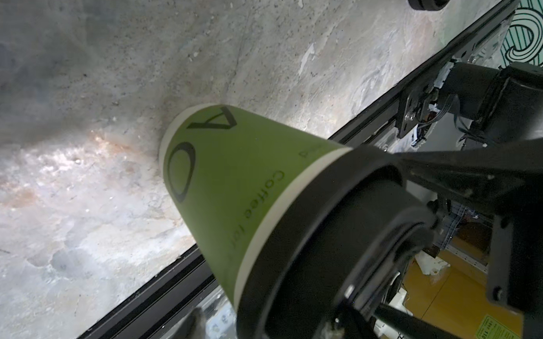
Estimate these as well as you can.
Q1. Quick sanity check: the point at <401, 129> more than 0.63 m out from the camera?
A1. No.

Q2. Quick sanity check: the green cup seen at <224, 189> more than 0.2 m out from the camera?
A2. No.

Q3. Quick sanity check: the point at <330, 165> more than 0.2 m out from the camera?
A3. No.

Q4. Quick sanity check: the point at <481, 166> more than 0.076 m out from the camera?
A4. Yes.

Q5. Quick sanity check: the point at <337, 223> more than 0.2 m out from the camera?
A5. No.

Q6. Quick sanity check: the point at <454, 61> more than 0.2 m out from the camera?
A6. Yes.

